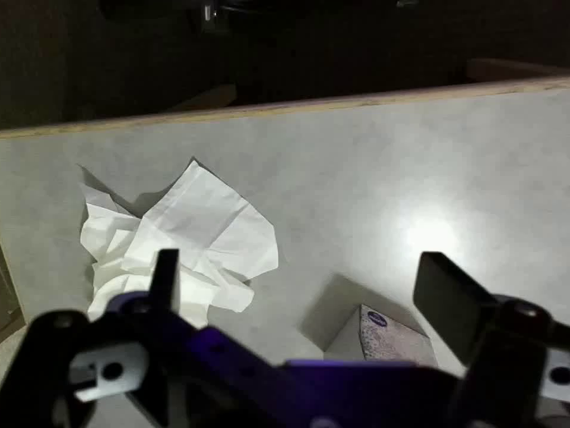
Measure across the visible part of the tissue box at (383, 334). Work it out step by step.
Real size ~ 12.9 cm
Edges: (338, 331), (429, 337)
Apparent size = sqrt((429 - 338)**2 + (337 - 331)**2) = 91 px
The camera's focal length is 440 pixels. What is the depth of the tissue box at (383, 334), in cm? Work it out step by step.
Distance from the camera = focal length * real size / apparent size = 440 * 12.9 / 91 = 62.4 cm
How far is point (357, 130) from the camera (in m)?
0.558
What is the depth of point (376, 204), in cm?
58.7
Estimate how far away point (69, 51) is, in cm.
143.0
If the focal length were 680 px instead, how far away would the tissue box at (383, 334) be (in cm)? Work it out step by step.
Distance from the camera = focal length * real size / apparent size = 680 * 12.9 / 91 = 96.4 cm
